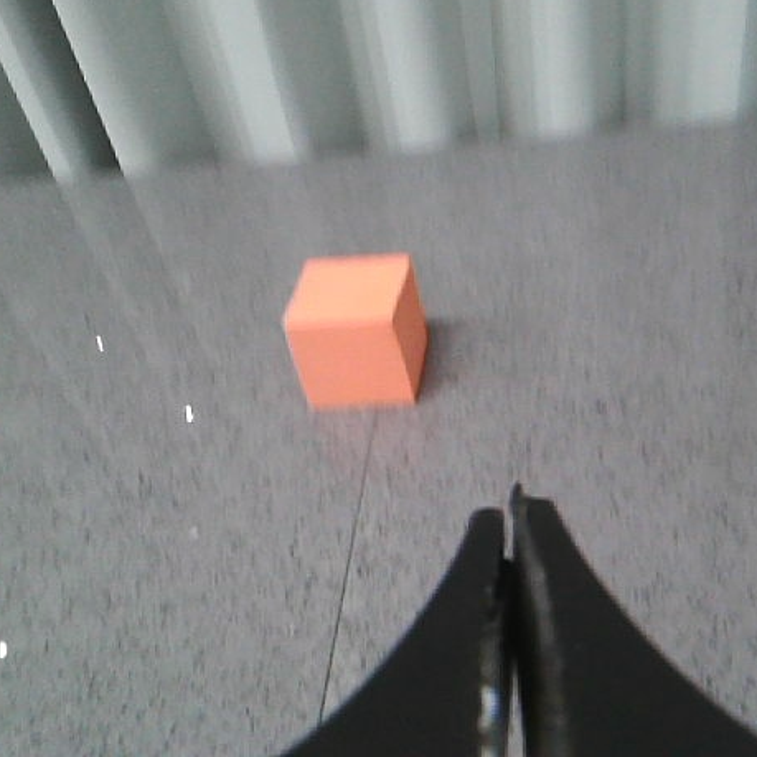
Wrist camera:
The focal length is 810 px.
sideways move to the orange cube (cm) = left by 8
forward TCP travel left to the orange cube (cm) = 30
